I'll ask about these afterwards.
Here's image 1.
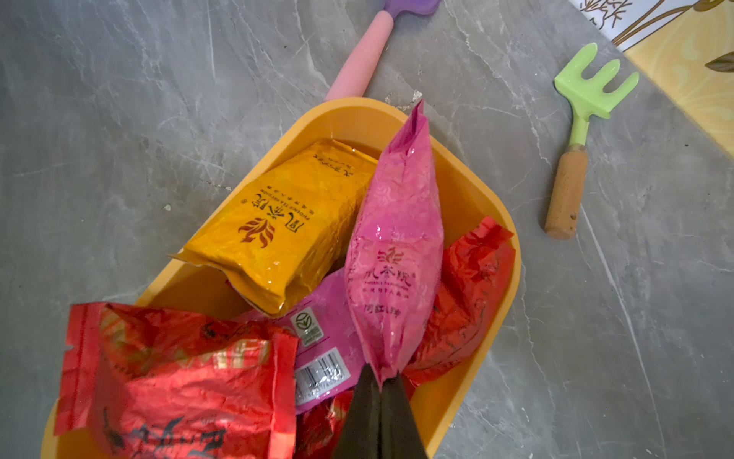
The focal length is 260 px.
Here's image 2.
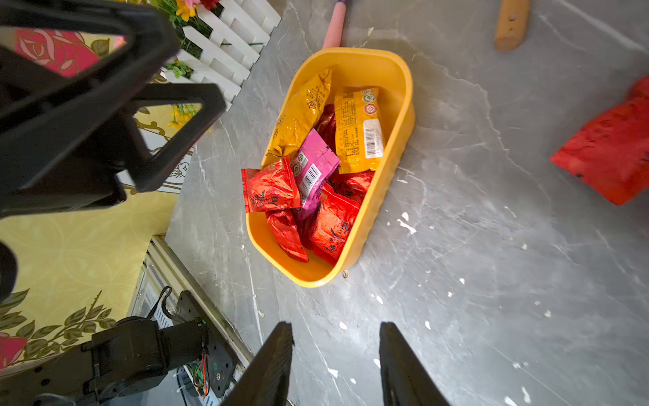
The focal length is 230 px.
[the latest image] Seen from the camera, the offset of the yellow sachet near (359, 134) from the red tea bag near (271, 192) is 9.9cm right, 5.8cm up and 1.4cm back.
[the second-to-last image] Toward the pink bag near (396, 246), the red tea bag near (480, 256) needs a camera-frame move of 4.4cm left, 0.7cm up and 2.9cm back.
